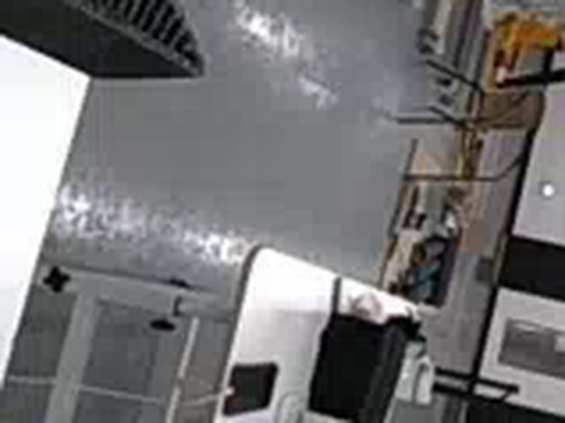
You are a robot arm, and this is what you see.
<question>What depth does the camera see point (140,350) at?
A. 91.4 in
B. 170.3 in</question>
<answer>A</answer>
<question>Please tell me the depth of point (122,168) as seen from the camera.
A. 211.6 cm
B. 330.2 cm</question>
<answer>A</answer>
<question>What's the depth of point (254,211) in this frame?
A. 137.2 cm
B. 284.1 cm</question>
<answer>B</answer>
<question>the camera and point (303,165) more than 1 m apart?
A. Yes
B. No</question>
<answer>A</answer>
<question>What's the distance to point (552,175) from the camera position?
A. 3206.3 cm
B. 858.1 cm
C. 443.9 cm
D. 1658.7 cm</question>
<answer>B</answer>
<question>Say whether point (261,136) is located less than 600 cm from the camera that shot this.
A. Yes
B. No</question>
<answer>A</answer>
